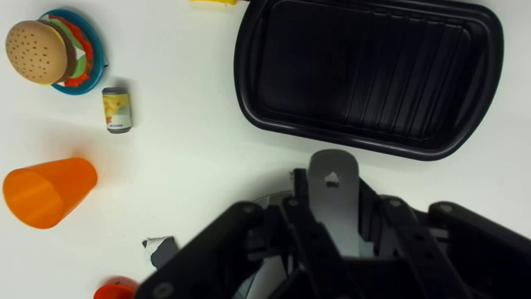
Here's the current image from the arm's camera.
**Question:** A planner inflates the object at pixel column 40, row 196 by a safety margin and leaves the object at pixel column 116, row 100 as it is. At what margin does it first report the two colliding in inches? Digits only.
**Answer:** 3

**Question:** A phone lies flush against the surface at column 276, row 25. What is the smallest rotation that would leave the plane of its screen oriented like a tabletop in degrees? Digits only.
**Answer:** 1

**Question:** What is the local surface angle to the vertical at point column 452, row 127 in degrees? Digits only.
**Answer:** 22

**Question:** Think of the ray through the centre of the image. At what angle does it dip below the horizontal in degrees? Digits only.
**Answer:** 70

